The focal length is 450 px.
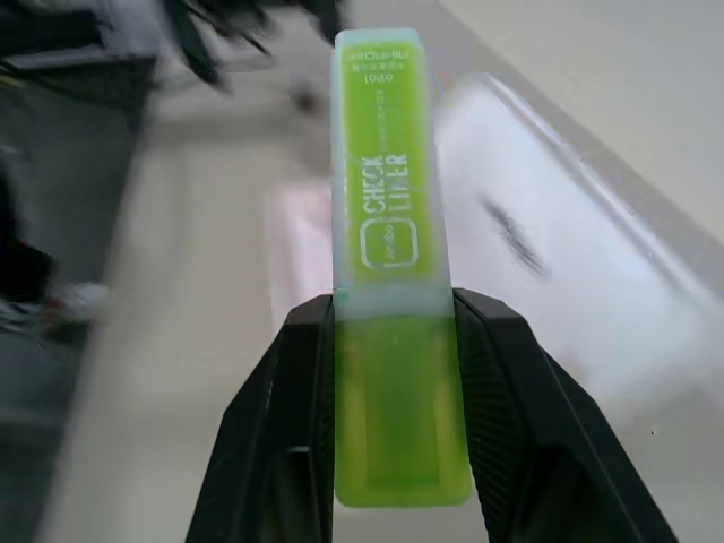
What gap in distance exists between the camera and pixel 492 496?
2.77 inches

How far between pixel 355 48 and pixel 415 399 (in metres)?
0.088

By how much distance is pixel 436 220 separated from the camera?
0.097 meters

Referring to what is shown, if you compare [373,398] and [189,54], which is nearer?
[373,398]

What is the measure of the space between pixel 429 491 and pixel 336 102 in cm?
9.0

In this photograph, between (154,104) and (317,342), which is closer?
(317,342)

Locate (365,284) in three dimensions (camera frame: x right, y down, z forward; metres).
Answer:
(0.002, 0.003, 0.091)

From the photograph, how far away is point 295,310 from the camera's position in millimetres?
88

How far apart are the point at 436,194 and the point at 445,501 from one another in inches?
2.46

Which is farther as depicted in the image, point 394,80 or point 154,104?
point 154,104

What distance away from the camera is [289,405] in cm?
6.3

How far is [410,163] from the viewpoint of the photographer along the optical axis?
10.1 cm

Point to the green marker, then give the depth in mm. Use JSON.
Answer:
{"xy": [390, 226], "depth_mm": 95}

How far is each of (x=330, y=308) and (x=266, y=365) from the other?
0.95 inches

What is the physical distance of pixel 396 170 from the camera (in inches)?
3.95

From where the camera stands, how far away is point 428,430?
8.3cm

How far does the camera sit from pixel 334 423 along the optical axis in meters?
0.083

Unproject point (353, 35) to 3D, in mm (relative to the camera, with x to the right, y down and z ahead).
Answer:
(0, -62, 118)
